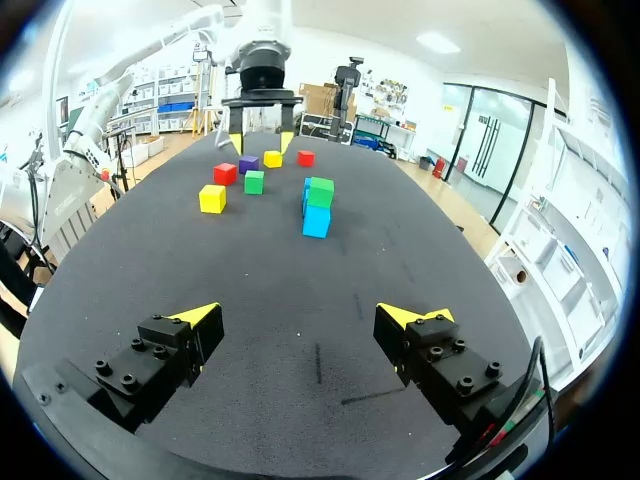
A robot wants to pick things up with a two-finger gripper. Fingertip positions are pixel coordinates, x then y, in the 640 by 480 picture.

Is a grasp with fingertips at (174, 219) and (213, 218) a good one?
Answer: No

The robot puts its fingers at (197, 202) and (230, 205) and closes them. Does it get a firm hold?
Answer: Yes

